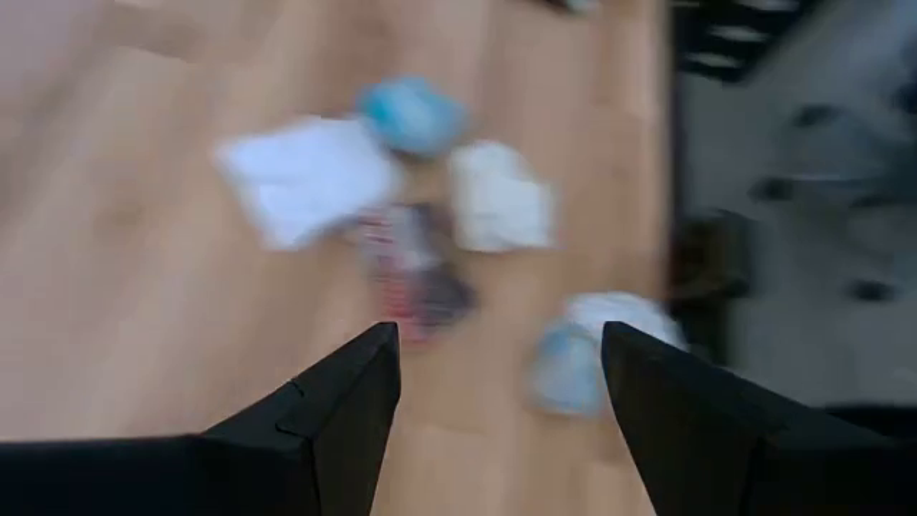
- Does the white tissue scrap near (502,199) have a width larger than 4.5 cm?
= yes
